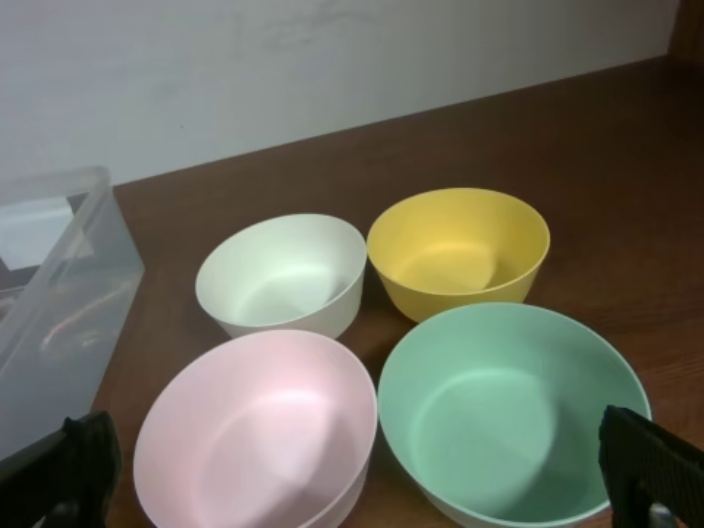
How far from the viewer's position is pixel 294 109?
585 millimetres

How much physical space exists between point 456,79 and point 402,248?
0.336 m

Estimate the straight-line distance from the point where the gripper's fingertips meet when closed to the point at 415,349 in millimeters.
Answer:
172

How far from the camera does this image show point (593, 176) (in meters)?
0.439

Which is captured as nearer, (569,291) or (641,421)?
(641,421)

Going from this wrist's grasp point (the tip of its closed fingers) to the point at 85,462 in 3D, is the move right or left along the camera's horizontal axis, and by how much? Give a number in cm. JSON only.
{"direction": "left", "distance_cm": 4.6}

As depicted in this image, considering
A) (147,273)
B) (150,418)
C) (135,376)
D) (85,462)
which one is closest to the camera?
(85,462)

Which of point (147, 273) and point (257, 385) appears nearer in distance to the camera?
point (257, 385)

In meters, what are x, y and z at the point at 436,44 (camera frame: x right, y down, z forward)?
(0.102, -0.266, 0.575)

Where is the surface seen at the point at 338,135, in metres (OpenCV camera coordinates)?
(-0.018, -0.163, 0.602)

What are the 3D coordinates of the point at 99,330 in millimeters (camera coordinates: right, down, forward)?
(-181, 48, 336)

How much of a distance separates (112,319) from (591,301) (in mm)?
346

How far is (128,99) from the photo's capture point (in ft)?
1.761

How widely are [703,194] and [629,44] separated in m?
0.337

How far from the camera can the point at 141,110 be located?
21.54 inches

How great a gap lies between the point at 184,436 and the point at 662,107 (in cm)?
57.7

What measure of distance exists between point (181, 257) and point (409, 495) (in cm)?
29.9

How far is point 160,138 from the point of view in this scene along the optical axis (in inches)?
22.45

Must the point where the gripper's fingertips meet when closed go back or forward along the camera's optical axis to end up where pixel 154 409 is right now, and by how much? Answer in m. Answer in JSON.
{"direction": "forward", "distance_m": 0.154}

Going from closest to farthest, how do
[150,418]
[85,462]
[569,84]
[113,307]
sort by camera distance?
[85,462] < [150,418] < [113,307] < [569,84]

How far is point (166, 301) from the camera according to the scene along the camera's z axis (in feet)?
1.280

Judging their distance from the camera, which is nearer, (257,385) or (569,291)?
(257,385)

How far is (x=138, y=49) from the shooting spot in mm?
510

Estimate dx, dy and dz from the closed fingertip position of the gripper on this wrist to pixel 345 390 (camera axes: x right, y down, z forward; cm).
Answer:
(-0.3, 3.6, 17.1)

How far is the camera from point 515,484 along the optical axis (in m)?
0.234

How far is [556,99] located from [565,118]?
58 millimetres

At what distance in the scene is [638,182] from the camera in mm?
421
